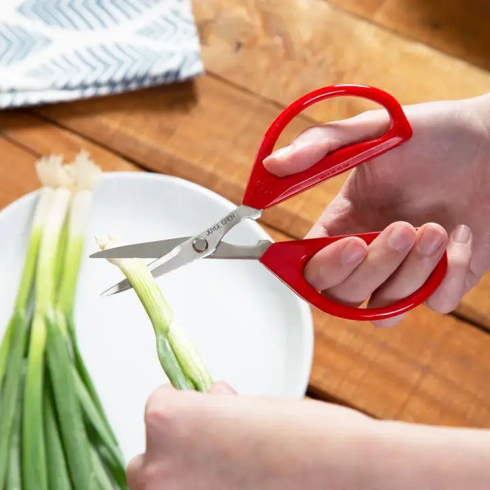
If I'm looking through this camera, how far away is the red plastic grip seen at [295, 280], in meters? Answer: 0.448 metres
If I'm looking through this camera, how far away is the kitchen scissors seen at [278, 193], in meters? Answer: 0.450 metres
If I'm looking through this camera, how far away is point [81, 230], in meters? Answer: 0.527 metres
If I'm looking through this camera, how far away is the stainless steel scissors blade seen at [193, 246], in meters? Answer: 0.450 metres
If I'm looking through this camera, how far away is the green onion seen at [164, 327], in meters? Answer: 0.468 metres
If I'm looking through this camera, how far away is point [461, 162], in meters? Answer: 0.499 metres
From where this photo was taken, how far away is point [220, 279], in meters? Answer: 0.527 metres
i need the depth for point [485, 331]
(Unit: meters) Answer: 0.523 metres
